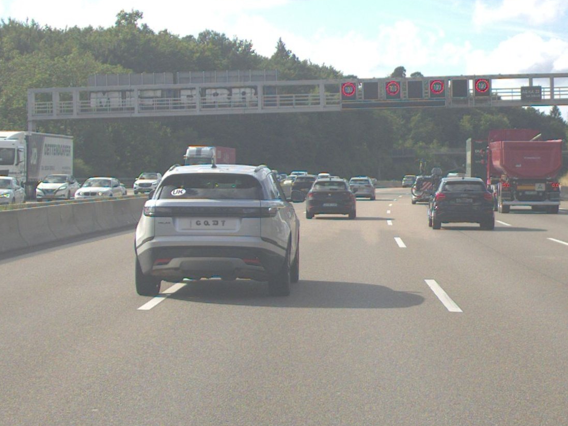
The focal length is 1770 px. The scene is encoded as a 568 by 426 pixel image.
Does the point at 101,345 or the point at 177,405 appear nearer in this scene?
the point at 177,405

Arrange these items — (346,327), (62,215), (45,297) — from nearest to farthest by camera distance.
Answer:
(346,327), (45,297), (62,215)

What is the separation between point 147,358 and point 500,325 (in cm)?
470

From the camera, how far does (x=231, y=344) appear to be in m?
15.7

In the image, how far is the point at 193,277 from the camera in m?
20.2

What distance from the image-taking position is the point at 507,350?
15.3m

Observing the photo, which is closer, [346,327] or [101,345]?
[101,345]

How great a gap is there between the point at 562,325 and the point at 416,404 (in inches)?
253

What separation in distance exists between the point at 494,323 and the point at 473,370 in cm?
425

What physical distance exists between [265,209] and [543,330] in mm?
4041

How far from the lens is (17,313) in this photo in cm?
1923

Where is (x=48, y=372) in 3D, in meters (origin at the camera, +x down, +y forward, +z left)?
(1.21, 13.57, 1.79)

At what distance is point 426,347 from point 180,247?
5083 millimetres

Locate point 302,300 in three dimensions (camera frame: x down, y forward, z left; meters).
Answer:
(1.04, 21.18, -0.22)

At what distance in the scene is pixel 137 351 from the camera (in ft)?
49.6

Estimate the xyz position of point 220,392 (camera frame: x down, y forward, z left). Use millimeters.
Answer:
(1245, 12417, 444)

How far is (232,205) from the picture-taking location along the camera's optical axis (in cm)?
1997

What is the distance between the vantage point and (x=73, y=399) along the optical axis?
12.0 metres

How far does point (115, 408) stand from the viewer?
1158cm

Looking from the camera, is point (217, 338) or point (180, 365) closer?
point (180, 365)

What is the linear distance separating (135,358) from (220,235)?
5453mm

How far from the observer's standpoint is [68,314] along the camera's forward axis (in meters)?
19.0

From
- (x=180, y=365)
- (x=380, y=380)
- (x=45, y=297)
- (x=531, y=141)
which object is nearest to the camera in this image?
(x=380, y=380)
